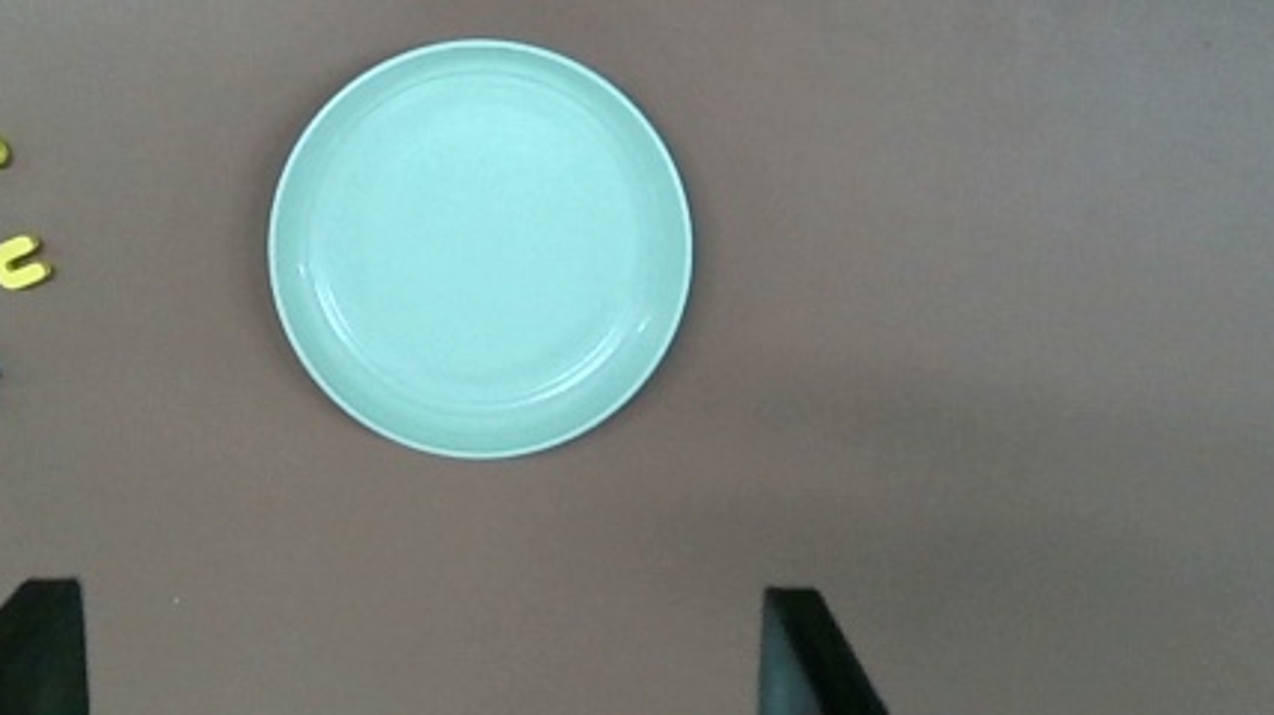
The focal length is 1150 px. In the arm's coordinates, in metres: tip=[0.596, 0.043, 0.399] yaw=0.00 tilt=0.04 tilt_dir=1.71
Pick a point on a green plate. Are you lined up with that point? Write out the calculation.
Green plate: pixel (479, 218)
Where the gripper would land: (484, 256)
Gap right in the picture ≈ -0.002 m
Gap up in the picture ≈ 0.018 m
Picture right, in the arm's axes = (cos(yaw), sin(yaw)) = (cos(0.00), sin(0.00)) = (1.000, 0.000)
Picture up, in the arm's axes = (-sin(yaw), cos(yaw)) = (0.000, 1.000)
Move = gap right × picture right + gap up × picture up = -0.002 × (1.000, 0.000) + 0.018 × (0.000, 1.000) = (-0.002, 0.018) m
New position = tip + move = (0.596, 0.043) + (-0.002, 0.018) = (0.594, 0.061) m
Distance to move = √((-0.002)² + 0.018²) = 0.018 m
Lined up (within 0.02 m)? 0.018 < 0.02, so yes
